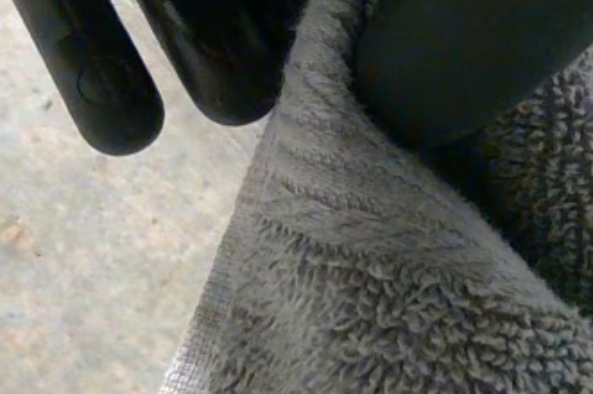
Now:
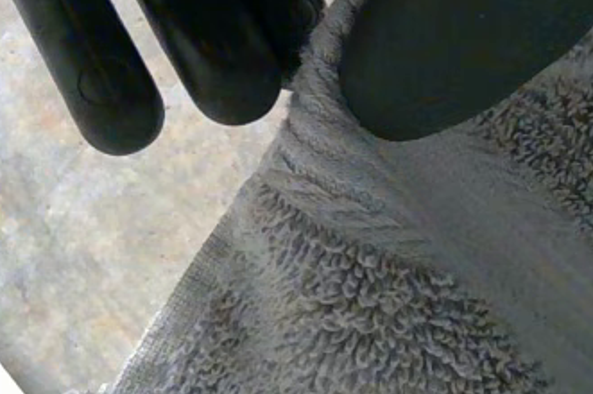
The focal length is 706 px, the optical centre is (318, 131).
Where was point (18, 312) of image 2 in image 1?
out of view
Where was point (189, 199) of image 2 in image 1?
out of view
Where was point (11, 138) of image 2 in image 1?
out of view
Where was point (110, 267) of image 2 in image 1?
out of view
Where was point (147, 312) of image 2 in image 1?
out of view
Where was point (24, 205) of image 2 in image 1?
out of view
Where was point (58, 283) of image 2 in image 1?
out of view
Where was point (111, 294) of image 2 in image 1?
out of view
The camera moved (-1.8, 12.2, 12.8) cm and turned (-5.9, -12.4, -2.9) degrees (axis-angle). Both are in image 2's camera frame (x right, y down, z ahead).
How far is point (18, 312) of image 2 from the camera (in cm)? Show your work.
In image 1: out of view, so can't triangulate
Depth by eye ~ 64.2 cm
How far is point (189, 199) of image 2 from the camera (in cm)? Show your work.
In image 1: out of view, so can't triangulate
Depth by eye ~ 65.0 cm
